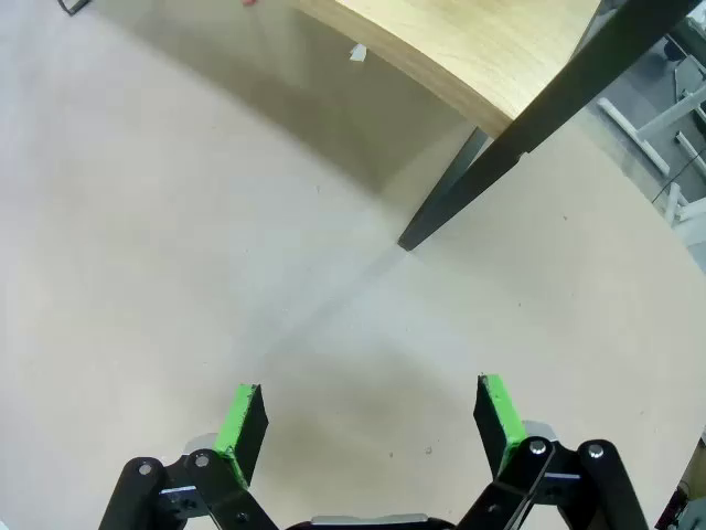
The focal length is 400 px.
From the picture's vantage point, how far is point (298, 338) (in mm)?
252

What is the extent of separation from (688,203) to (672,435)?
1.69 meters

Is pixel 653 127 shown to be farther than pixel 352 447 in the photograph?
Yes

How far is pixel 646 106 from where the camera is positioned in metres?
1.41

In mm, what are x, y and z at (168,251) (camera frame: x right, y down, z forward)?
(-125, -16, 249)

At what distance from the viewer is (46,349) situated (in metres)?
0.23

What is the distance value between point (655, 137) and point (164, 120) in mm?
2016

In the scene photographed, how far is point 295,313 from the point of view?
25.4 cm

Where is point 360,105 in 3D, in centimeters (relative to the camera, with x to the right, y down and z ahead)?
(0.5, -12.8, 28.4)

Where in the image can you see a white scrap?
(359, 52)

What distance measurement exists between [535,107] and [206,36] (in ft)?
0.96

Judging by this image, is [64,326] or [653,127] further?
[653,127]

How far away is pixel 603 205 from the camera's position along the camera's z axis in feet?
0.99

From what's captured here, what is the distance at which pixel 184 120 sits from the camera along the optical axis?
10.38 inches

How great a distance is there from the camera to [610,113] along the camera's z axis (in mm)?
1309

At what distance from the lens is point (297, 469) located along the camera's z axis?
0.24 m

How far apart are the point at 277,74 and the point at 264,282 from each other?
162 mm
